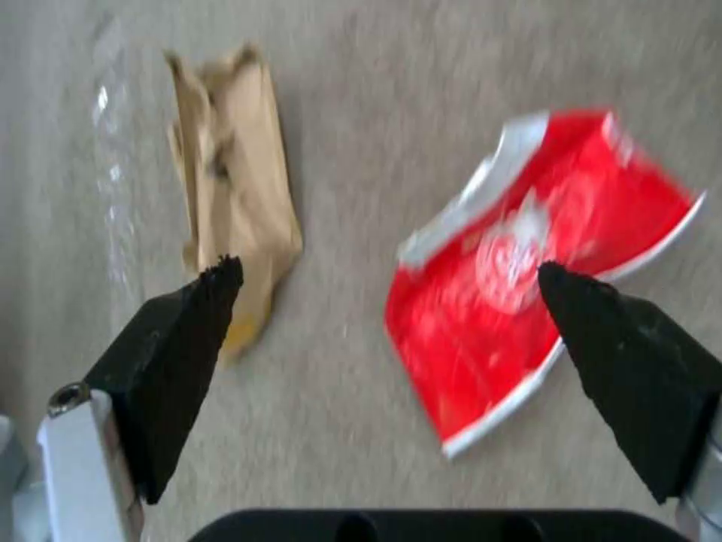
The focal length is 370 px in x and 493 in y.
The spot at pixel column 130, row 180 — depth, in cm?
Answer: 41.7 centimetres.
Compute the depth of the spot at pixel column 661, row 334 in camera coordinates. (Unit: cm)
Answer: 8.2 centimetres.
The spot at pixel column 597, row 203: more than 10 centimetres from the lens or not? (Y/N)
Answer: Y.
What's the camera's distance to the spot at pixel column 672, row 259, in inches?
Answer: 8.6 inches.
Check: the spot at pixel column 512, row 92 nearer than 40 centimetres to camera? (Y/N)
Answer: Y.
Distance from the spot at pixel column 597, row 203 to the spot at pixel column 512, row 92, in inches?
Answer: 3.9 inches.
